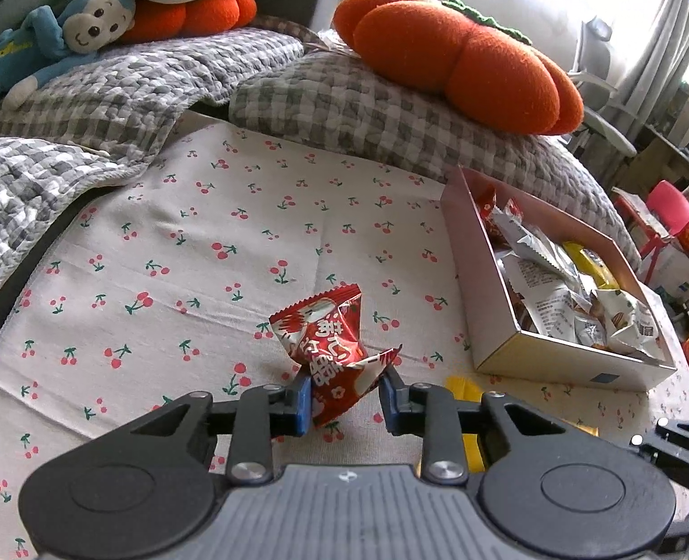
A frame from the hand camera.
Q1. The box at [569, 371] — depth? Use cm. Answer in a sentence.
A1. The box at [569, 371] sits 19.3 cm from the camera.

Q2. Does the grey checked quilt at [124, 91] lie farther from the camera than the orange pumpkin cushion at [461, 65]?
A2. no

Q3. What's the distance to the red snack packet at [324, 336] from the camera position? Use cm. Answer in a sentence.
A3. From the viewpoint of this photo, the red snack packet at [324, 336] is 14.6 cm away.

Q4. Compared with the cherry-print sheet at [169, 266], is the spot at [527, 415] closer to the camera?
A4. yes

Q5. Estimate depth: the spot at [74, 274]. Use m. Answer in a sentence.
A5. The z-distance from the camera to the spot at [74, 274] is 0.164 m.

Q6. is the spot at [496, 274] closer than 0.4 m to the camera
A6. yes

